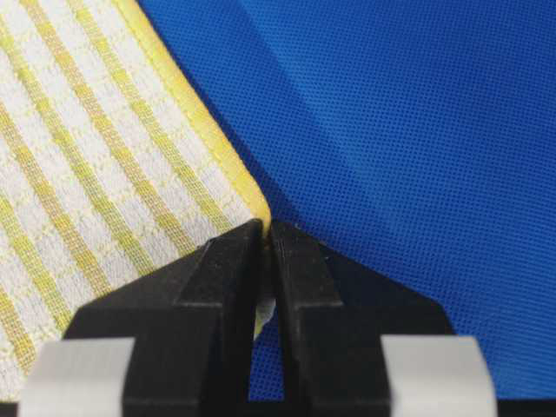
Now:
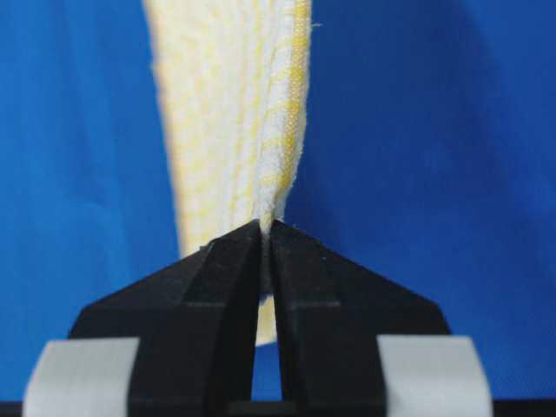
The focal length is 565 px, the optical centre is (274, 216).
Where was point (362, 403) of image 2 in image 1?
on the gripper
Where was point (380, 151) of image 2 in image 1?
out of view
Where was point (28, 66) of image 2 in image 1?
out of view
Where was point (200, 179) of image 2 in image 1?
out of view
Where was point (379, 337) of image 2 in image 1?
on the gripper
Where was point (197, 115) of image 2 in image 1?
out of view
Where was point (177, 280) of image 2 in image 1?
on the gripper
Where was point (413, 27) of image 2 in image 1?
out of view
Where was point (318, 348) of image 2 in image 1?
on the gripper
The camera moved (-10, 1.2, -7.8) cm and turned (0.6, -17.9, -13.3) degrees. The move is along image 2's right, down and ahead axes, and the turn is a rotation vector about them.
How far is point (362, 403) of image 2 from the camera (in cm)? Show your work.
Same point in image 1: it moves with the camera, so can't triangulate
Estimated depth ≈ 7.8 cm
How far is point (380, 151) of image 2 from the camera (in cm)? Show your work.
Same point in image 1: out of view, so can't triangulate
Estimated depth ≈ 28.6 cm
